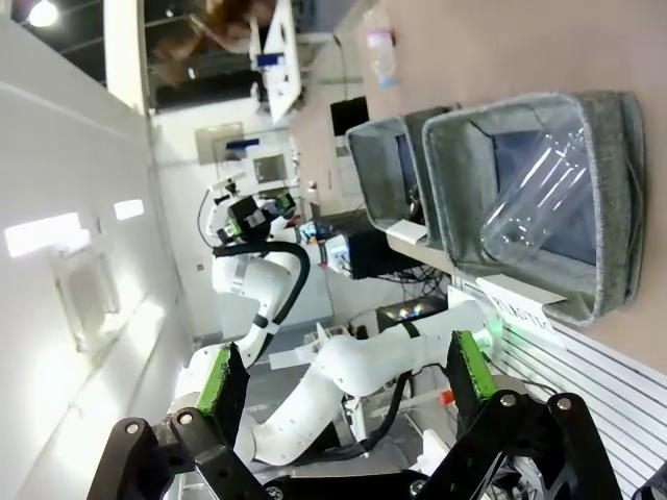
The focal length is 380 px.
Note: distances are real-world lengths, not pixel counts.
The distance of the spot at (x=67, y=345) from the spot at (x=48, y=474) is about 0.92 meters.
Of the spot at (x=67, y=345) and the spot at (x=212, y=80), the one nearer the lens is the spot at (x=67, y=345).
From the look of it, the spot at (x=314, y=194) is 2.33 meters from the camera.
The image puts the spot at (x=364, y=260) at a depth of 1.76 meters.
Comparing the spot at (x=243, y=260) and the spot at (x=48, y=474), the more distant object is the spot at (x=48, y=474).
